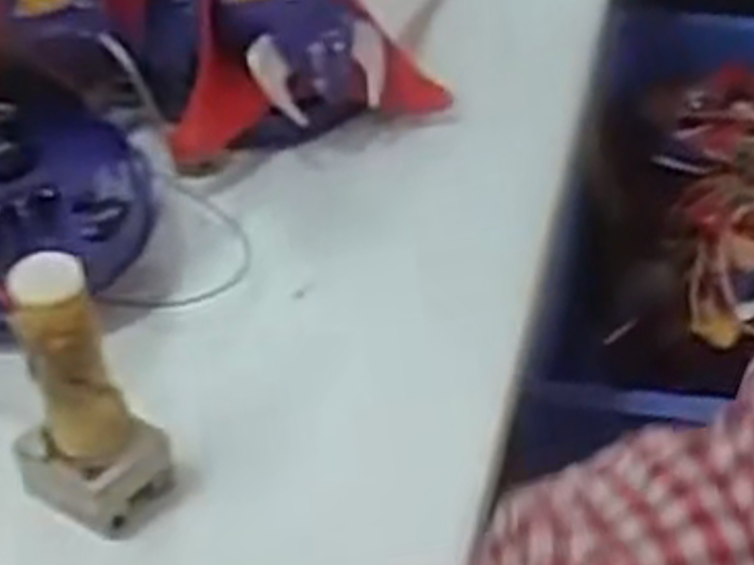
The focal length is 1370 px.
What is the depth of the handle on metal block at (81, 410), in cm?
44.1
